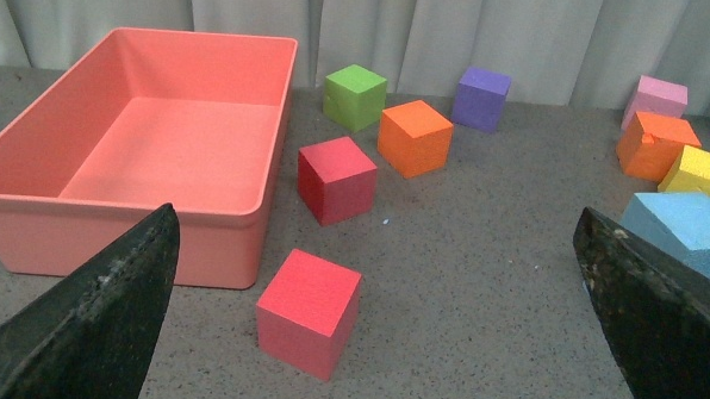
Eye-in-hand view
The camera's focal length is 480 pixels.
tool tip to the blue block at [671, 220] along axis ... 19.7 cm
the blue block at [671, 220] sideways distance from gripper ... right: 25.0 cm
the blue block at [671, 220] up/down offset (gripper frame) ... down: 16.3 cm
